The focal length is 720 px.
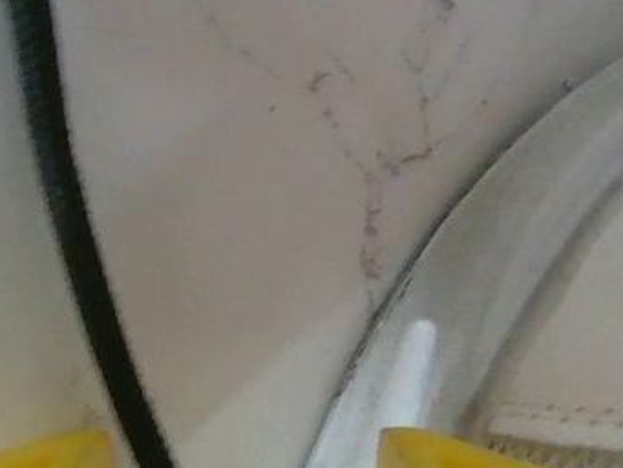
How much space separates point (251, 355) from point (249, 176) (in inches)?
1.03

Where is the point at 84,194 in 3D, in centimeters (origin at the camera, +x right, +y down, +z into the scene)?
(-2.5, -0.4, 7.7)

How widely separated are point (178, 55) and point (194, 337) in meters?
0.036

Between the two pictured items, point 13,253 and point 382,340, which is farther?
point 382,340

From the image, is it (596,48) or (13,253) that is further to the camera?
(596,48)

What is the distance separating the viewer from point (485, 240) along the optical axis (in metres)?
0.107

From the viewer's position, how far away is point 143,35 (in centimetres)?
7.7

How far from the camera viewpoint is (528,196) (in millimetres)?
107

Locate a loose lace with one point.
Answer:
[48, 170]

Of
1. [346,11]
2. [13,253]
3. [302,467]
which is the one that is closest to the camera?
[13,253]

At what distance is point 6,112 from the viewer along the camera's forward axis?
6.9 cm

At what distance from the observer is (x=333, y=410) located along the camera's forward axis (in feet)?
0.376

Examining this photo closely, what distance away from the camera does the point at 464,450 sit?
84 millimetres

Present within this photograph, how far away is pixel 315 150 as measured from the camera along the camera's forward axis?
0.098 m

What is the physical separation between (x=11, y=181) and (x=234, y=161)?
2.8cm

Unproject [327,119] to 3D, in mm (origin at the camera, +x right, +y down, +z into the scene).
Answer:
(2, -15, 97)

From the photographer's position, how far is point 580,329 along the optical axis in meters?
0.101
